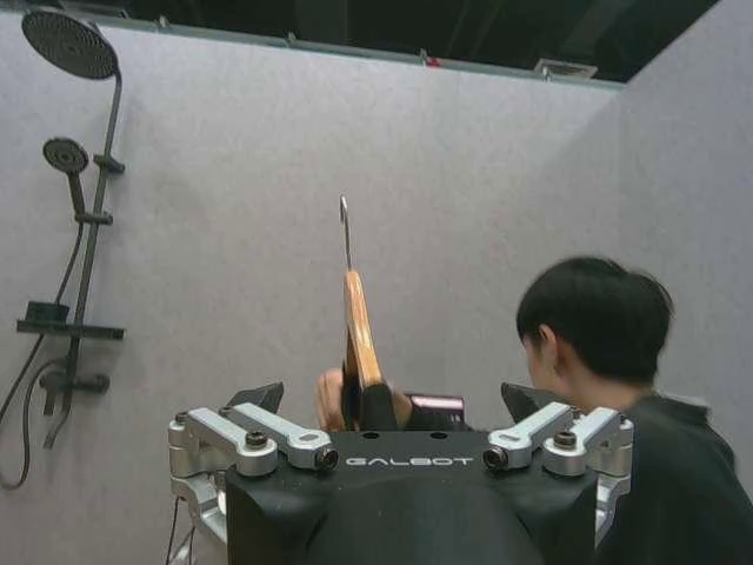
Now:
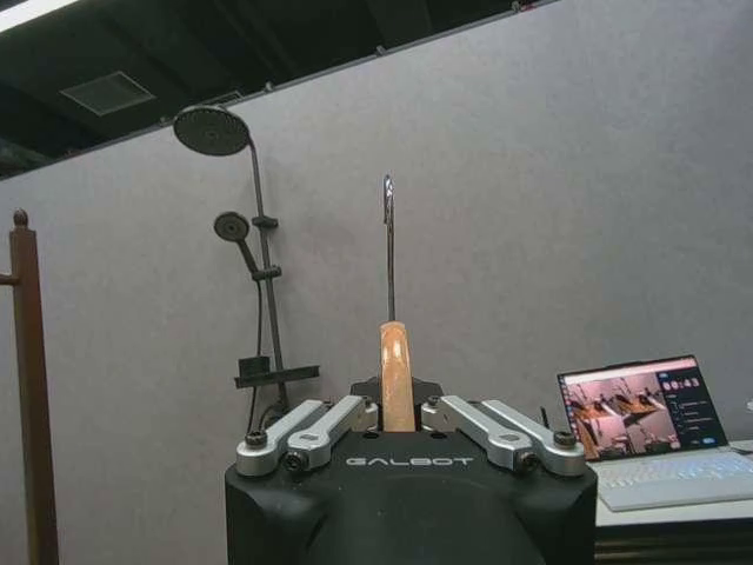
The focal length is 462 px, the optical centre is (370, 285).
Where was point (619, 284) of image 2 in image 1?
[427, 325]
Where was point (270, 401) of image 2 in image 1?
[55, 355]
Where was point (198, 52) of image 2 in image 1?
out of view
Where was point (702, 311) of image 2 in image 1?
[481, 364]
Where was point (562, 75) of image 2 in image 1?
[434, 133]
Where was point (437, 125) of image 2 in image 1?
[316, 133]
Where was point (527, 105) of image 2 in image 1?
[399, 146]
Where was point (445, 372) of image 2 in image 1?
[254, 366]
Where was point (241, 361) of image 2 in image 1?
[32, 304]
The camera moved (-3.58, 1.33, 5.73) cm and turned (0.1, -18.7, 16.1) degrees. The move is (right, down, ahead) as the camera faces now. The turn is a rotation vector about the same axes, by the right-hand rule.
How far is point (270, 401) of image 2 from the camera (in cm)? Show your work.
Match in image 1: (55, 355)
Lens distortion: small
With the camera's turn undone = (55, 355) rotated by (-0.1, 18.7, -16.1) degrees = (265, 400)
Parallax in x = 265 − 270 = -5 px, too small to triangulate
Estimated depth ≈ 166.2 cm
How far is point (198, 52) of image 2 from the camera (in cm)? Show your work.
Match in image 1: out of view, so can't triangulate
Estimated depth ≈ 404.3 cm
